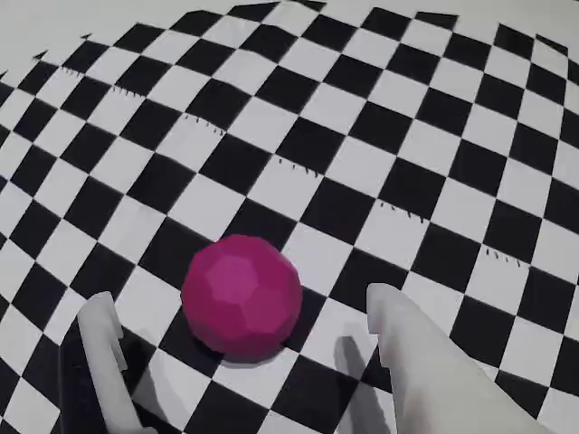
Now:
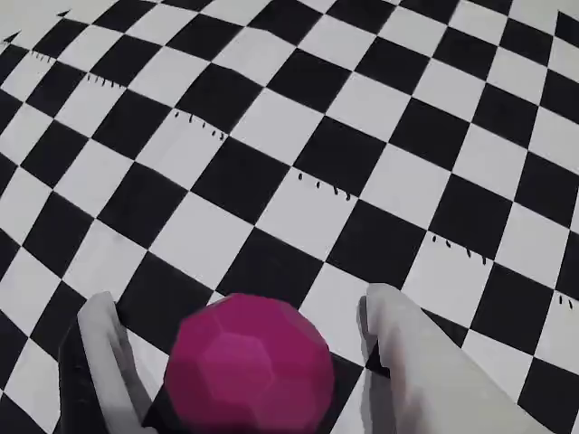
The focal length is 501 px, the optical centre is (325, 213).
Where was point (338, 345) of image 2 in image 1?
[308, 281]
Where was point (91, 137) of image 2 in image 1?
[119, 135]
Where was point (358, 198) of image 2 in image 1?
[324, 176]
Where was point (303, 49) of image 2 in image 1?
[283, 66]
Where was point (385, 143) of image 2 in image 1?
[345, 135]
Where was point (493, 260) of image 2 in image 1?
[429, 220]
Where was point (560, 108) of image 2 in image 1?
[491, 103]
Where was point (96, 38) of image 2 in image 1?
[117, 58]
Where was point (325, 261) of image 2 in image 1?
[298, 221]
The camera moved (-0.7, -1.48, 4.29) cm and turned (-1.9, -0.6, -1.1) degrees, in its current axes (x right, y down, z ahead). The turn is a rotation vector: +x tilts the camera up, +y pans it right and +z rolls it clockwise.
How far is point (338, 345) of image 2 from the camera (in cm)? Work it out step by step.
In image 1: (308, 281)
Lens distortion: small
Corrected for the turn = (308, 281) rotated by (1.9, 0.6, 1.1) degrees = (312, 264)
Parallax in y = 264 − 345 = -81 px
Pixels from centre = 264 − 213 = 51 px
Depth = (focal length × move down − pixels from centre × move ahead) / parallax = (501 × (-1.48) − 51 × 4.29) / (-81) = (-741.48 − 218.79) / (-81) = -960.27 / (-81) = 11.9 cm
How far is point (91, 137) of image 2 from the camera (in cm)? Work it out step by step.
In image 1: (119, 135)
Lens distortion: too large to triangulate
Estimated depth ≈ 13.5 cm
